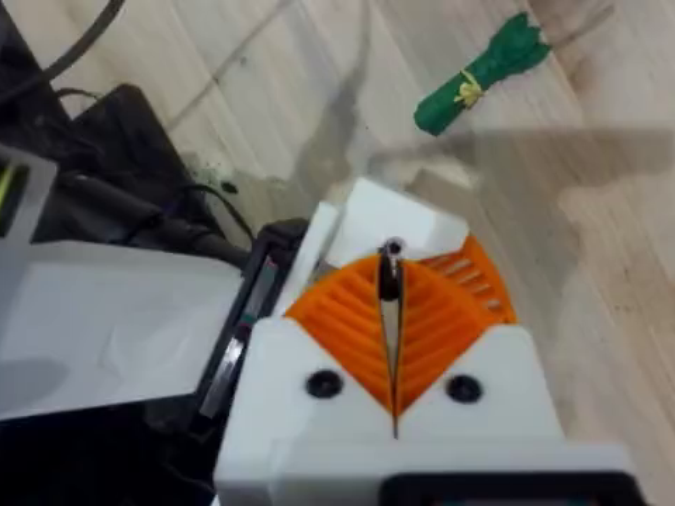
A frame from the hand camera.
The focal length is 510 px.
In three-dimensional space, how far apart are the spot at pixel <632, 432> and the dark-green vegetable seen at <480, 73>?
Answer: 28.8 centimetres
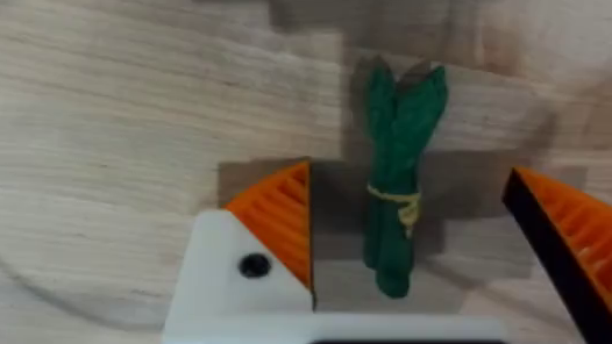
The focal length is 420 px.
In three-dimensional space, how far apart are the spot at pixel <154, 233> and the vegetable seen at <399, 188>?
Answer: 11.8 centimetres
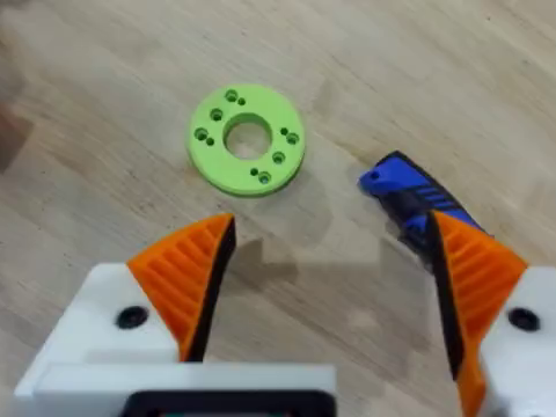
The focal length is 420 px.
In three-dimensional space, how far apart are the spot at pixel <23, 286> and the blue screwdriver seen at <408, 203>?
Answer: 28.3 centimetres
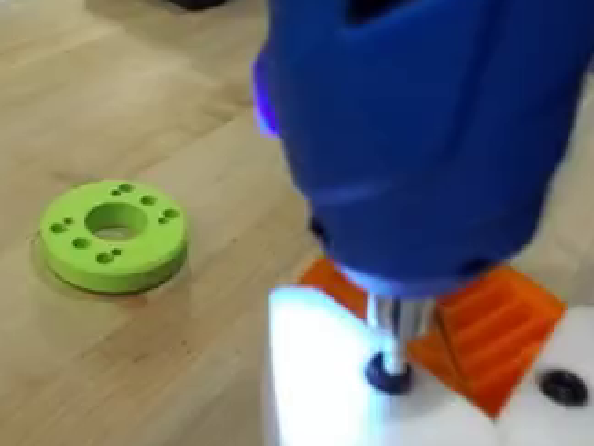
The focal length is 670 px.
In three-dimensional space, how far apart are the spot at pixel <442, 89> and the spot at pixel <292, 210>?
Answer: 35.9 centimetres
